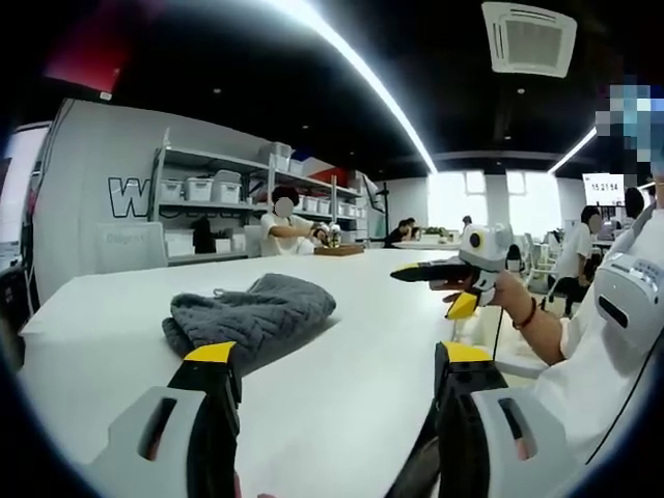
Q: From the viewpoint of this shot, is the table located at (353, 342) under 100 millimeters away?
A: no
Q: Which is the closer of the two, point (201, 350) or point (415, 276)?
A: point (201, 350)
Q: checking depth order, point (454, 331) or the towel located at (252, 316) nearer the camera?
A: towel located at (252, 316)
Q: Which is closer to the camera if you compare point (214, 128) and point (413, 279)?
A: point (413, 279)
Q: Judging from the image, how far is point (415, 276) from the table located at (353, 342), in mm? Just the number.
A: 146
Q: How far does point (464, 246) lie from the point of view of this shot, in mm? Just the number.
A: 318
